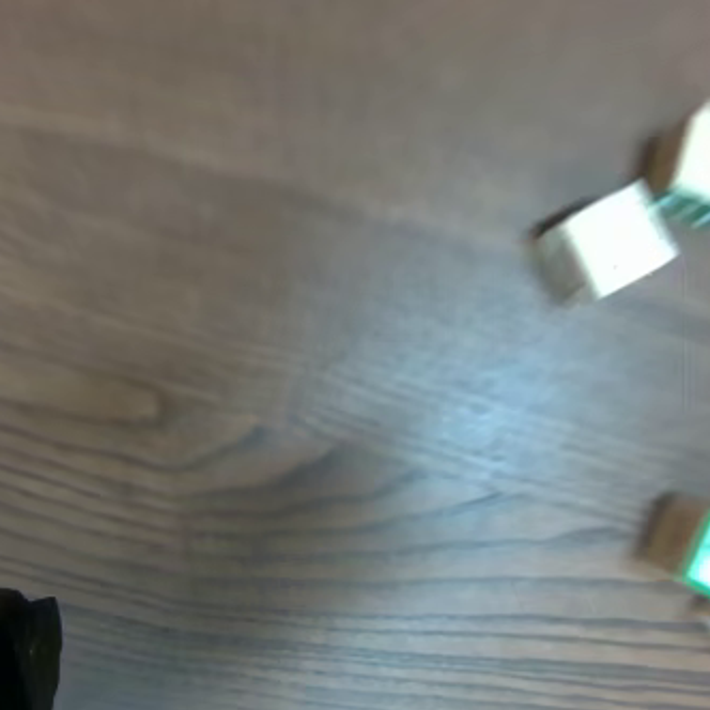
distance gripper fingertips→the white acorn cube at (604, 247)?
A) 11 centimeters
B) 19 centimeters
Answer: B
